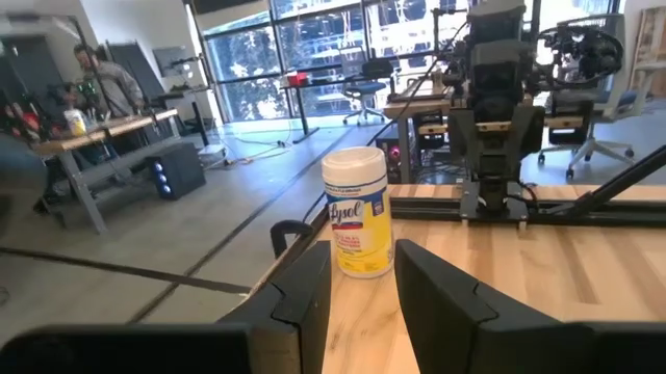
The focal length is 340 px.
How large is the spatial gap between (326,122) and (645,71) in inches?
144.28

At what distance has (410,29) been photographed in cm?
439.8

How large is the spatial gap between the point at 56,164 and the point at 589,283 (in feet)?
13.310

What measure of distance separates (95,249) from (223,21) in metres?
3.953

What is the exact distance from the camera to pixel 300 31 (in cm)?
488.7

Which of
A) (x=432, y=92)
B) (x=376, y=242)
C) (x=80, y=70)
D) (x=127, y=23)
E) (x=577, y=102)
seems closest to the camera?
(x=577, y=102)

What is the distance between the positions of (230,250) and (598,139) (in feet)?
10.602

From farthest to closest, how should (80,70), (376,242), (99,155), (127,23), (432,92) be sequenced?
(127,23) > (80,70) > (99,155) > (432,92) > (376,242)

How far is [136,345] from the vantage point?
1.37 inches

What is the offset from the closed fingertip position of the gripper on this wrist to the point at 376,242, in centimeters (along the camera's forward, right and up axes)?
(45.6, 5.9, -6.9)

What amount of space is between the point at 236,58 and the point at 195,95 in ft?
3.666

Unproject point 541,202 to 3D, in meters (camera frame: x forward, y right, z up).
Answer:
(0.702, 0.434, -0.025)

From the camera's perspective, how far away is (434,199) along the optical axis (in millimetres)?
791

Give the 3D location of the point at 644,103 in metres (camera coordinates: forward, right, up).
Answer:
(2.296, 2.134, 0.600)

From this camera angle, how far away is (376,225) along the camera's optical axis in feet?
1.817

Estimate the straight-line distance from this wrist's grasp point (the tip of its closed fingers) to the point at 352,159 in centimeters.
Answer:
42.7

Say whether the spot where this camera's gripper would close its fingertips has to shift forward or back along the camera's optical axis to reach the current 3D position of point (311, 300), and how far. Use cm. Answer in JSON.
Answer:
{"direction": "back", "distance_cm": 4.3}

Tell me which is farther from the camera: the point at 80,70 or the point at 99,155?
the point at 80,70

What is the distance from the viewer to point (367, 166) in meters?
0.516

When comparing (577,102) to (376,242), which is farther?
(376,242)

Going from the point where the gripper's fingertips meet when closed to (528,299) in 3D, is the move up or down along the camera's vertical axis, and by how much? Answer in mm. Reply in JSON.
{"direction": "down", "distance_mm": 142}

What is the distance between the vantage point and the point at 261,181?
146.21 inches

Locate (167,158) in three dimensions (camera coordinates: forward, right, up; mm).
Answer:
(3433, -1722, 327)

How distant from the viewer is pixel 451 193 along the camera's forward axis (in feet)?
2.723

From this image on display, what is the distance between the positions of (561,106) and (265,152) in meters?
4.409

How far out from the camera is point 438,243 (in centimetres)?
65.5

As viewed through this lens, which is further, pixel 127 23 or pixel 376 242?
pixel 127 23
